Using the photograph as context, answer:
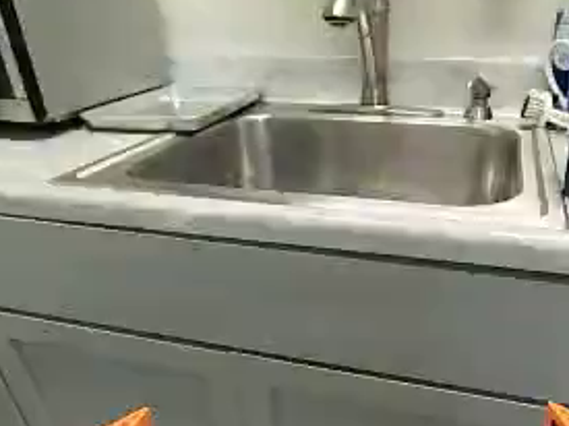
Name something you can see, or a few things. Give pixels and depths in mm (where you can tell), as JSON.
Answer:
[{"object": "microwave", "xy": [5, 9], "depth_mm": 834}, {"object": "metal faucet", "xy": [371, 23]}, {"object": "sink", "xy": [346, 162], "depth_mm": 965}]

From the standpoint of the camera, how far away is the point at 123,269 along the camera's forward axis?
0.681m

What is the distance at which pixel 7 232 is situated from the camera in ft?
2.313

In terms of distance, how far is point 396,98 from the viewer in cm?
102.6

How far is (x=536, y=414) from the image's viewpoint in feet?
1.714

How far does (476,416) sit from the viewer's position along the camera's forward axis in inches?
21.93

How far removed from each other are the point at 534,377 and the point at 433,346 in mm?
121

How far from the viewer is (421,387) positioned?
57.4cm

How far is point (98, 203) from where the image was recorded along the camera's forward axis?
0.641 meters

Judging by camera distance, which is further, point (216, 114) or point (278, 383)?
point (216, 114)

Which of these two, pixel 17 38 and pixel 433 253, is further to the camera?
pixel 17 38

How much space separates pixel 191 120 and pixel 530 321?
635mm

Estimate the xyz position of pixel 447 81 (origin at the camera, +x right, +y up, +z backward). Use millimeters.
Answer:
(318, 248, -981)

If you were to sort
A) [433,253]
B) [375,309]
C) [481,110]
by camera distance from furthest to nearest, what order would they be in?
[481,110] → [375,309] → [433,253]

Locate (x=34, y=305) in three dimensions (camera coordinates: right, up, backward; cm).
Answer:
(-36.4, -14.0, -75.5)

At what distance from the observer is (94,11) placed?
3.238 ft

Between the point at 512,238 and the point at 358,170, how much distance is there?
0.511m

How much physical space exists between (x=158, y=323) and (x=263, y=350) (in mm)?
158
